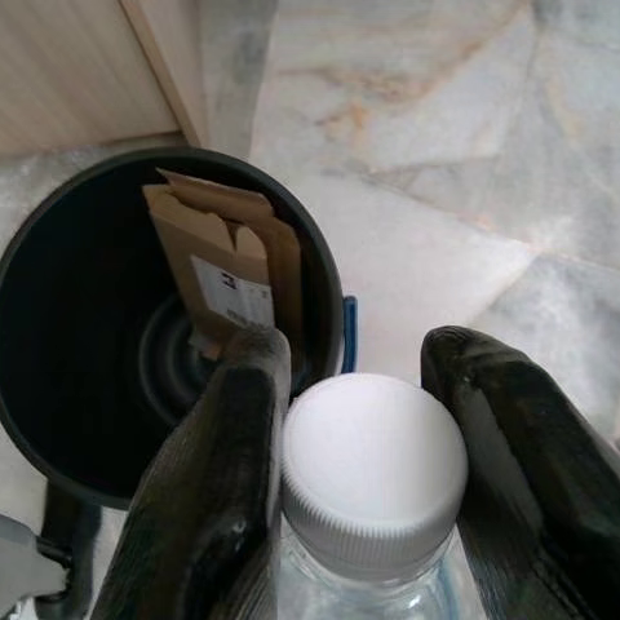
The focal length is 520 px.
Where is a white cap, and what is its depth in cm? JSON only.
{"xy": [372, 451], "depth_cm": 7.3}
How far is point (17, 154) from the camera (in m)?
0.68
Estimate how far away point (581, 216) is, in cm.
69.9
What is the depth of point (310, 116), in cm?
74.6
